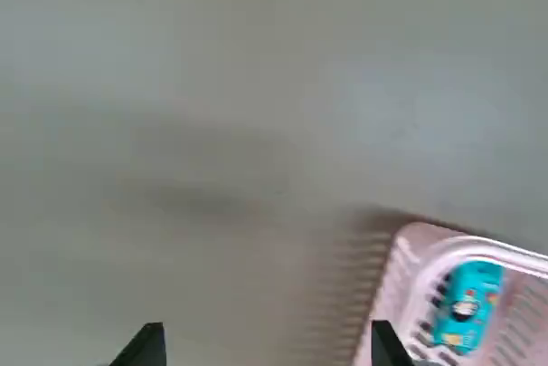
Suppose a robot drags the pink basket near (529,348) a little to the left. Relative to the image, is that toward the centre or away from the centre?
toward the centre
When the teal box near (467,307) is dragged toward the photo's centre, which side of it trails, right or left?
right
